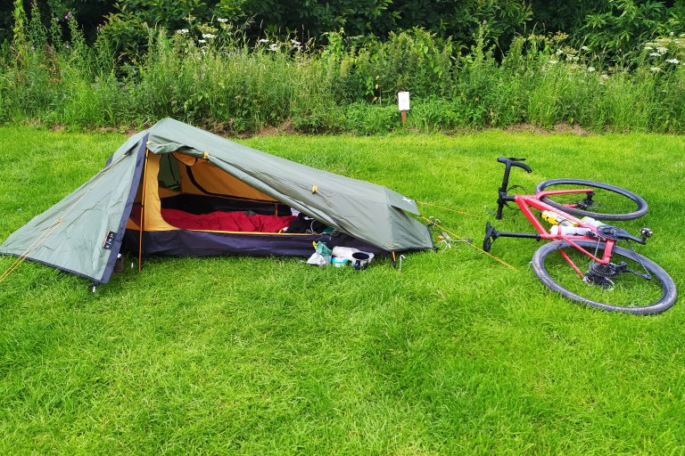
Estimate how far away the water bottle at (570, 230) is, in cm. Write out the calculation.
Edges: (549, 229), (590, 231)
Physical span ≈ 28.1 cm
Apparent span = √((590 − 549)² + (231 − 229)²) = 41 px
Focal length ≈ 500 px
Depth = focal length × physical span ÷ apparent span = 500 × 28.1 ÷ 41 = 342.7 cm
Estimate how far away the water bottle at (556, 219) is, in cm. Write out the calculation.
Edges: (542, 211), (574, 226)
Physical span ≈ 26.2 cm
Apparent span = √((574 − 542)² + (226 − 211)²) = 35 px
Depth = focal length × physical span ÷ apparent span = 500 × 26.2 ÷ 35 = 374.3 cm
